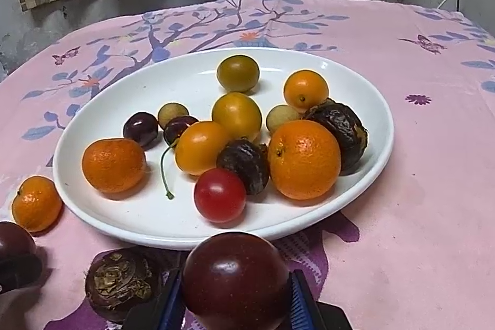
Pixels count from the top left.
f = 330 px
* **required jaw opening for the red cherry tomato:** 1.1 inches
* **the dark round fruit at (236, 290) vs the white plate farther:** the white plate
* **the dark round fruit at (236, 290) → the red cherry tomato at (219, 190) length:** 3.2 inches
